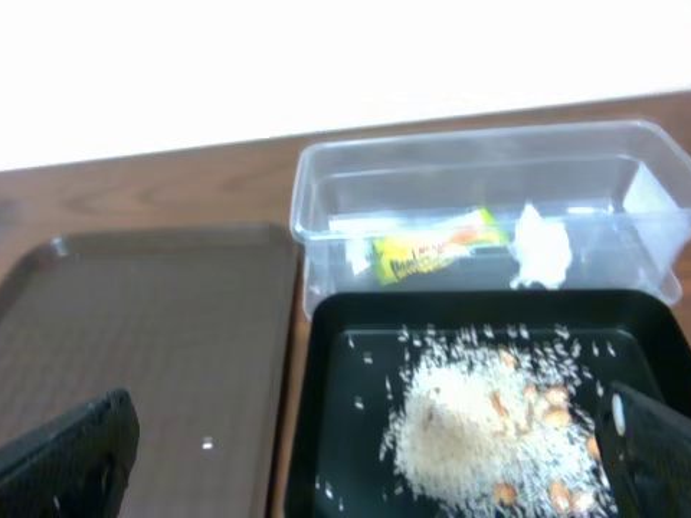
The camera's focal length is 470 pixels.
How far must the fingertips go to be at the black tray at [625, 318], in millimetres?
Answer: 351 millimetres
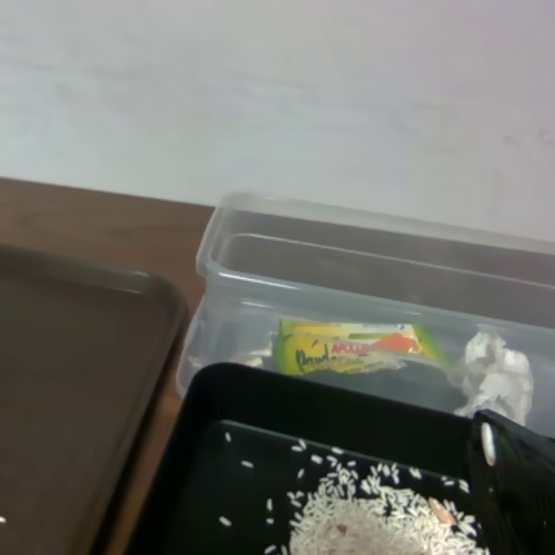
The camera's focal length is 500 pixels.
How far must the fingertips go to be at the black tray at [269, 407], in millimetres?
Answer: 226 millimetres
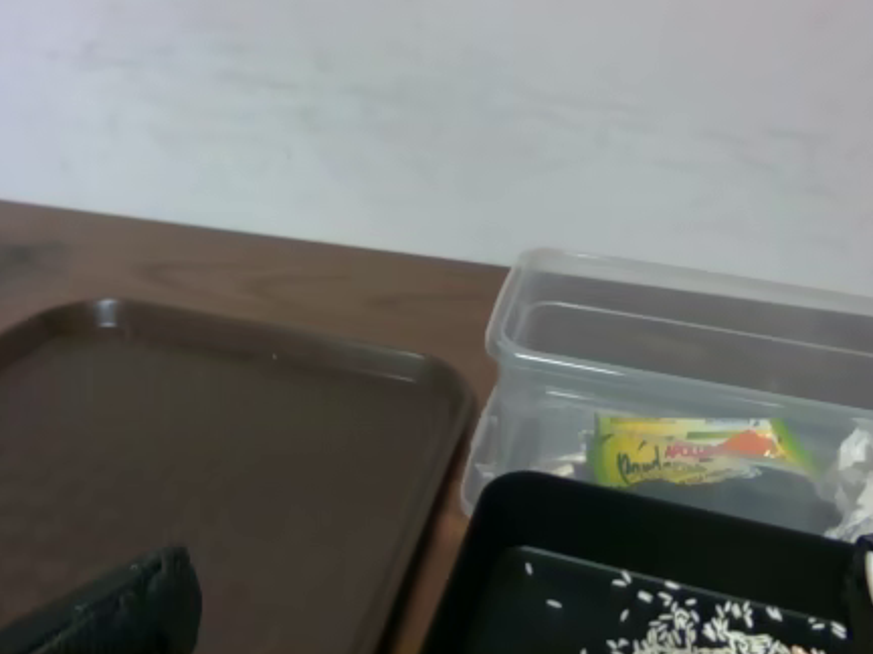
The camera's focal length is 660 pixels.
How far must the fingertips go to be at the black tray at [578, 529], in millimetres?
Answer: 225 millimetres
